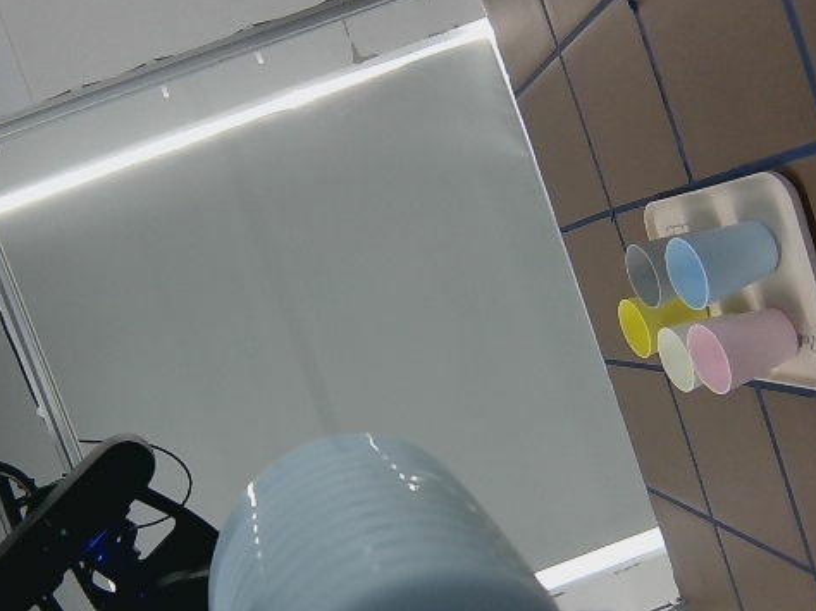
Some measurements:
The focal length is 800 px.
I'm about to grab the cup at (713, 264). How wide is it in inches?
2.5
